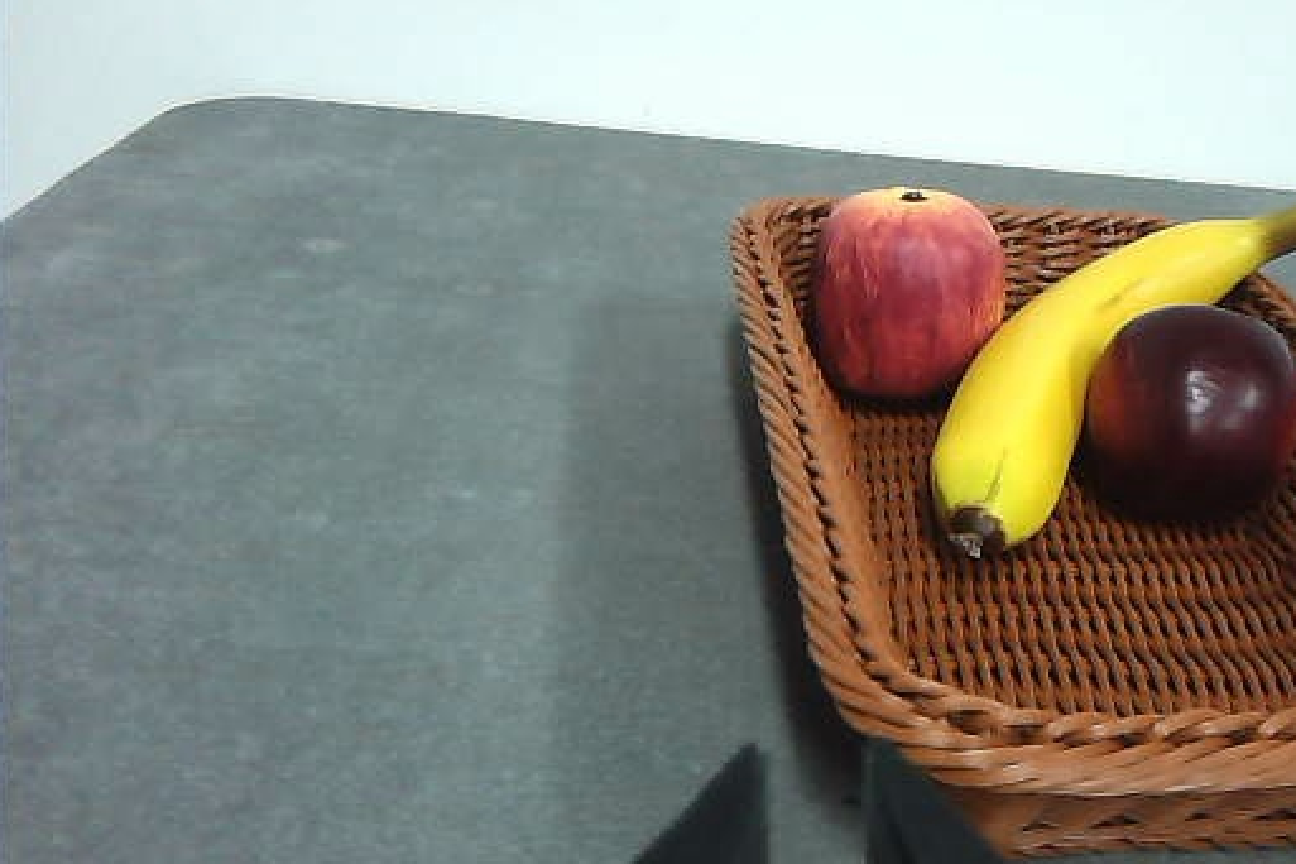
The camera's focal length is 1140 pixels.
What's the camera depth reading for the dark maroon round fruit? (Unit: inches)
=> 13.3
I'd like the distance from the camera to the banana. (Unit: inches)
=> 14.5
In the real world, how wide is the red apple? (Unit: inches)
=> 2.6
the depth at the red apple? (Unit: inches)
=> 14.9
